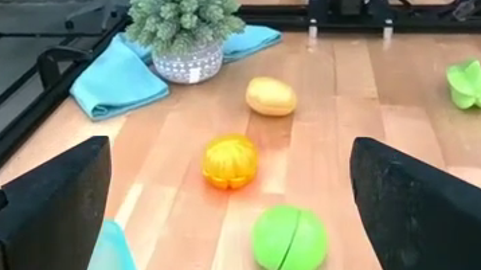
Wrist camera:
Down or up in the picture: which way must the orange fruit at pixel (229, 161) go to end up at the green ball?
down
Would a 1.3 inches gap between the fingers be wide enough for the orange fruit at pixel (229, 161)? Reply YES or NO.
NO
